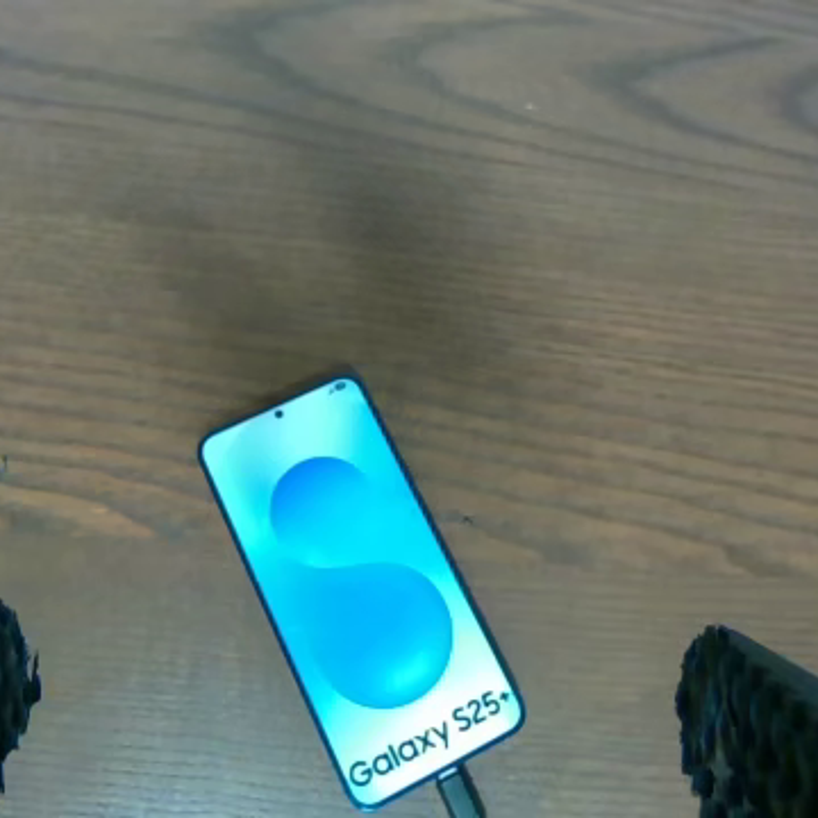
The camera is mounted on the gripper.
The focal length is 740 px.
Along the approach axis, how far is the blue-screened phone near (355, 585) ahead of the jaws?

Only counting the approach direction, the blue-screened phone near (355, 585) is forward of the fingertip plane by 16.1 cm.

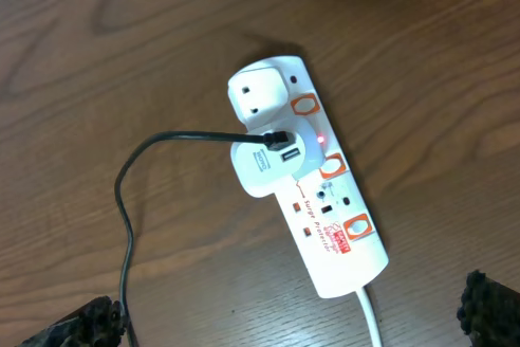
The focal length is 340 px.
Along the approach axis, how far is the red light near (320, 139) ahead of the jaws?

Only counting the approach direction, the red light near (320, 139) is forward of the fingertip plane by 20.0 cm.

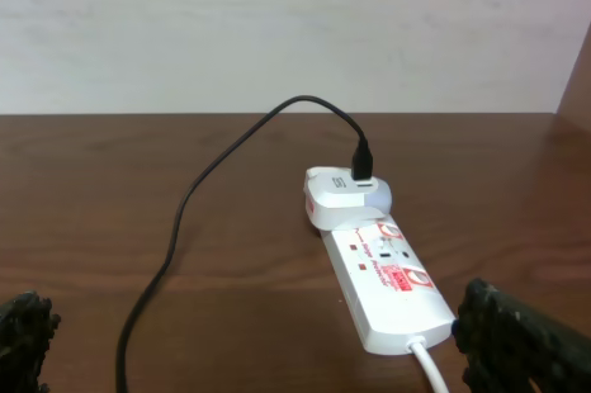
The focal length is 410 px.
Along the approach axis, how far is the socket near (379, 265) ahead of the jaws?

Only counting the approach direction, the socket near (379, 265) is forward of the fingertip plane by 18.0 cm.

